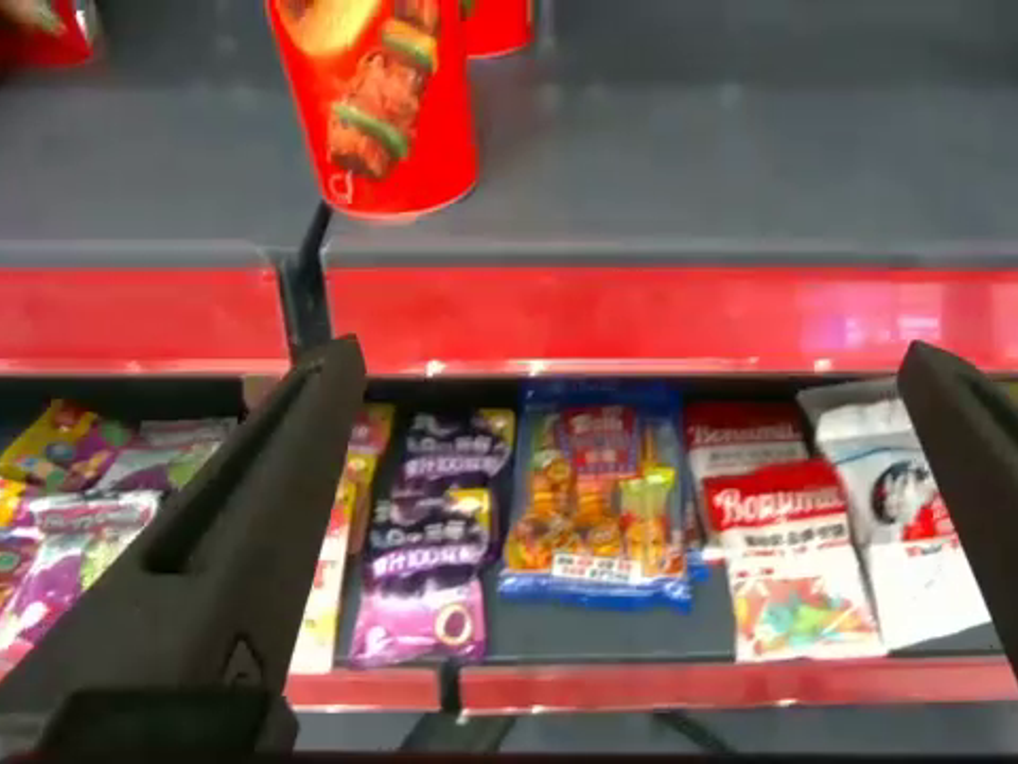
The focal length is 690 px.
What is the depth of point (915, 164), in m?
0.303
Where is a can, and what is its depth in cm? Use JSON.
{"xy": [370, 51], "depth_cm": 22.5}
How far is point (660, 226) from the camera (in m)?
0.267
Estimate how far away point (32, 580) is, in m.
0.597
